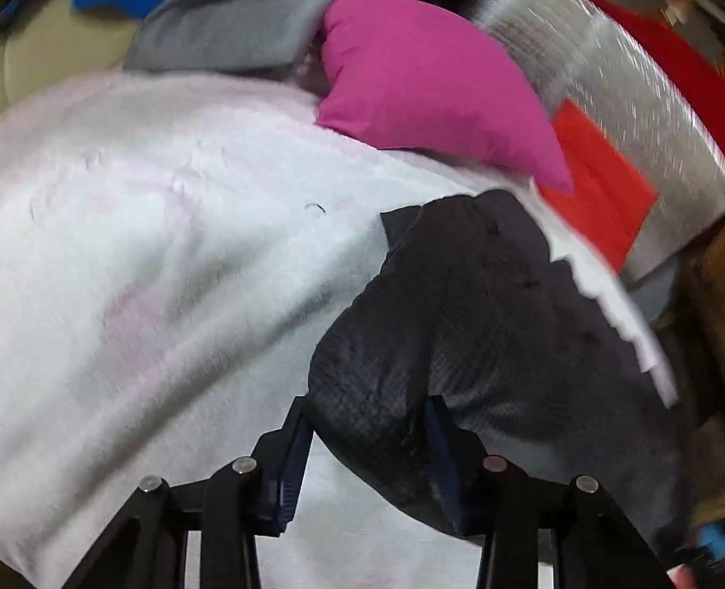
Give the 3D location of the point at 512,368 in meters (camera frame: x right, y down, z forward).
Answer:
(0.075, 0.035, 0.144)

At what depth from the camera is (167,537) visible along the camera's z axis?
0.046m

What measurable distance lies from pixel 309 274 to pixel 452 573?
207 millimetres

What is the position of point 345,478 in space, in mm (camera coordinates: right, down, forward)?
(-9, 91, 141)

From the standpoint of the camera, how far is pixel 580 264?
482 millimetres

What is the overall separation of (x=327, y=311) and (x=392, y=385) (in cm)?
8.8

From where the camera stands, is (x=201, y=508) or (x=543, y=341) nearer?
(x=201, y=508)

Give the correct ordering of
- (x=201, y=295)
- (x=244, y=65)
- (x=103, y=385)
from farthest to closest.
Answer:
1. (x=244, y=65)
2. (x=201, y=295)
3. (x=103, y=385)

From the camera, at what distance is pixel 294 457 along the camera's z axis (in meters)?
0.081

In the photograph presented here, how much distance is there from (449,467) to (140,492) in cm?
8.1

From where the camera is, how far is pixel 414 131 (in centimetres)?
34.9

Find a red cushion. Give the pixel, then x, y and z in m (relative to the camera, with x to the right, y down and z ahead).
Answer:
(600, 193), at (0.631, -0.286, 0.655)

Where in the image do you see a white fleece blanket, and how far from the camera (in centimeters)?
[130, 277], 15.1 centimeters

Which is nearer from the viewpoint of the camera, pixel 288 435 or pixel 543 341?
pixel 288 435

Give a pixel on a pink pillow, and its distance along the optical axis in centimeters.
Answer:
(417,79), 32.6 centimeters

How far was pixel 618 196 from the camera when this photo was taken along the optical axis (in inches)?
25.79

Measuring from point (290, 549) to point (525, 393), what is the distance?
0.457ft

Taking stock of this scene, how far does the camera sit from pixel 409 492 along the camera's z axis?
0.328 ft

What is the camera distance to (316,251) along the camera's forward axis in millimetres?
214

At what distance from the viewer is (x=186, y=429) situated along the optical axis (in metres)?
0.125

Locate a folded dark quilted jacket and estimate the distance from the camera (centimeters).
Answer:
(496,329), 15.2 centimeters
